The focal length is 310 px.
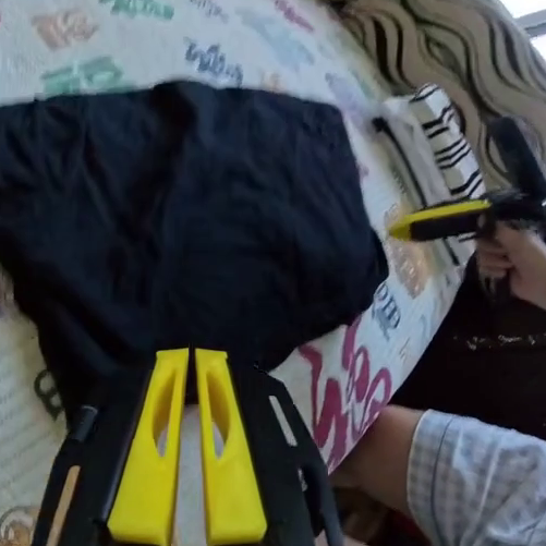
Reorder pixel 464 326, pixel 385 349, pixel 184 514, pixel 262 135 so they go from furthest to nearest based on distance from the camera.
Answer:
pixel 464 326 → pixel 385 349 → pixel 262 135 → pixel 184 514

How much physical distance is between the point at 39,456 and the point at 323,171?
0.43 m

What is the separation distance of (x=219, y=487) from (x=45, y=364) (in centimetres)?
18.7

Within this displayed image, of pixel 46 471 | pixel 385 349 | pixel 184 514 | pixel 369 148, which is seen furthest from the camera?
pixel 369 148

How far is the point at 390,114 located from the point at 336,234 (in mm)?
407

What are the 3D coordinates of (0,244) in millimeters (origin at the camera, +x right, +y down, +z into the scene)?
(-179, -31, 154)

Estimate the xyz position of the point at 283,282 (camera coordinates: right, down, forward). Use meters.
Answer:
(0.011, 0.009, 0.311)

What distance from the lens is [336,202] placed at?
41.3cm

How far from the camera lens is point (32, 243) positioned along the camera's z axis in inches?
6.40

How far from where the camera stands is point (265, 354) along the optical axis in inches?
11.38

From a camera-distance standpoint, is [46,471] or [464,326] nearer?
[46,471]

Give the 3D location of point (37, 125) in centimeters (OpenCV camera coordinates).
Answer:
(-17.3, -13.0, 18.6)

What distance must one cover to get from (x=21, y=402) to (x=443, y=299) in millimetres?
795

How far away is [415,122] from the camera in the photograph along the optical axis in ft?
1.91

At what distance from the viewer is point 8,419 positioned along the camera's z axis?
0.14 meters

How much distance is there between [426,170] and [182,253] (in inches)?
23.36

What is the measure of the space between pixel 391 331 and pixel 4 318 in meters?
0.50

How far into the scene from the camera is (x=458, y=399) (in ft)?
2.22

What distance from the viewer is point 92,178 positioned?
0.21 m

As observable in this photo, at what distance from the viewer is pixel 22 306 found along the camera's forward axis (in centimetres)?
16.8

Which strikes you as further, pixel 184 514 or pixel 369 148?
pixel 369 148

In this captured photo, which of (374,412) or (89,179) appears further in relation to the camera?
(374,412)

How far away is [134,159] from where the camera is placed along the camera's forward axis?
9.37 inches
